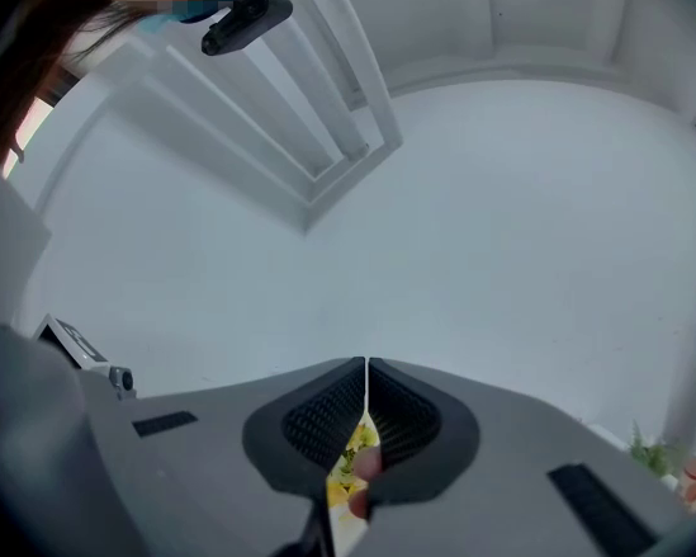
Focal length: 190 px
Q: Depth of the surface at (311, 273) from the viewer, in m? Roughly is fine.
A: 0.88 metres.
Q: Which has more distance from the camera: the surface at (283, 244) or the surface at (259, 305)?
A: The surface at (283, 244).
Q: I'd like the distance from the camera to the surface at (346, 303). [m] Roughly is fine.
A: 0.76 metres.
